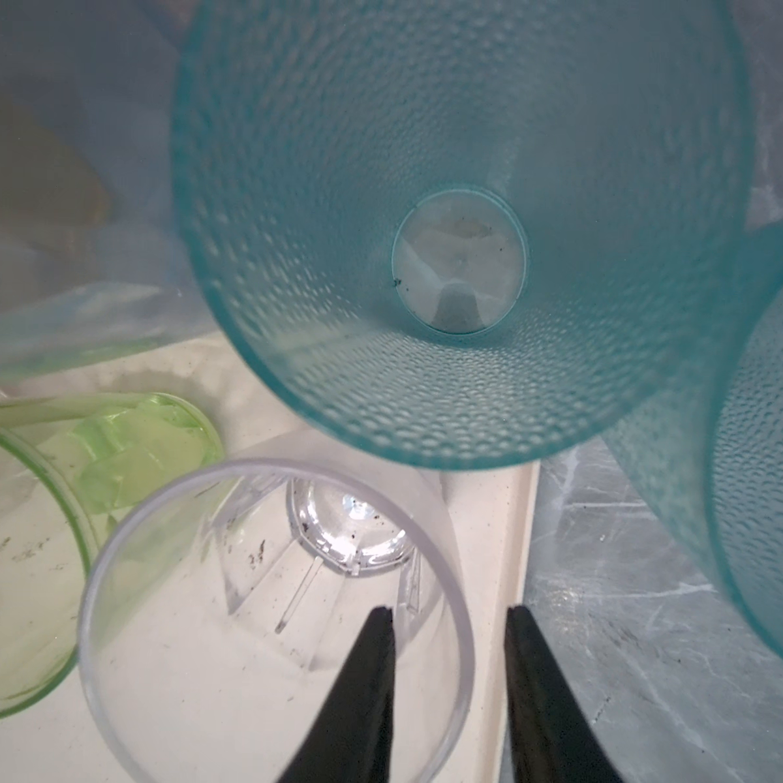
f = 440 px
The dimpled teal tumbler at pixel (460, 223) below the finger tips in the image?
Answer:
No.
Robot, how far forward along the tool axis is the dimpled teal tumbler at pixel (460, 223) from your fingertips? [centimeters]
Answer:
11.6 cm or so.
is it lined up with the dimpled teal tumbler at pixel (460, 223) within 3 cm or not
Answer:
No
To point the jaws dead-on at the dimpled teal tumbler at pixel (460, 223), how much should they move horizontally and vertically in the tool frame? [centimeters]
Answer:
You'd move 0.3 cm right and 6.1 cm up.
